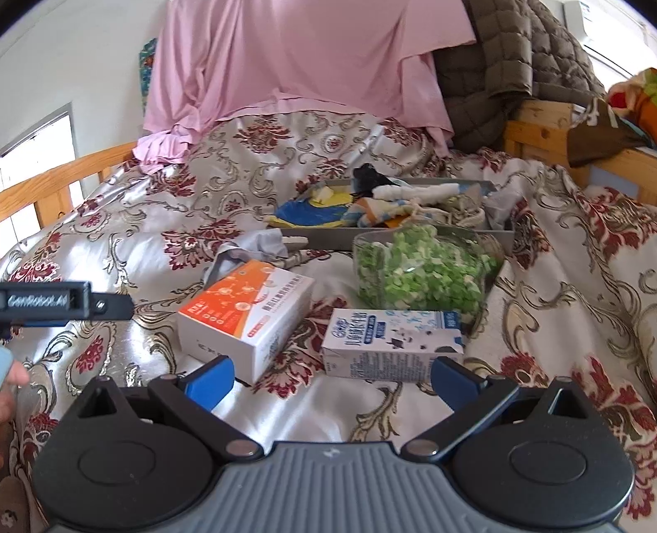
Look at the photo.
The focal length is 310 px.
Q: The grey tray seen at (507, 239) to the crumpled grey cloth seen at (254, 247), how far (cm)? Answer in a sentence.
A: The crumpled grey cloth seen at (254, 247) lies at a distance from the grey tray seen at (507, 239) of about 30 cm.
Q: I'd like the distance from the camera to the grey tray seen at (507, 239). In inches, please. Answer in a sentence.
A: The range from the camera to the grey tray seen at (507, 239) is 13 in.
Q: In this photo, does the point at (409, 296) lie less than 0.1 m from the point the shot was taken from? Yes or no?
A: no
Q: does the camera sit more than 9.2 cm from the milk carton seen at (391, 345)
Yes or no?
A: yes
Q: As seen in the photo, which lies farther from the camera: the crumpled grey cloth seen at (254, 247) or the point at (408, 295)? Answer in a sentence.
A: Between the crumpled grey cloth seen at (254, 247) and the point at (408, 295), the one lying at greater depth is the crumpled grey cloth seen at (254, 247).
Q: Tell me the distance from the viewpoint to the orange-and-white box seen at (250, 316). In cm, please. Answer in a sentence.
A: The distance between the lens and the orange-and-white box seen at (250, 316) is 24 cm.
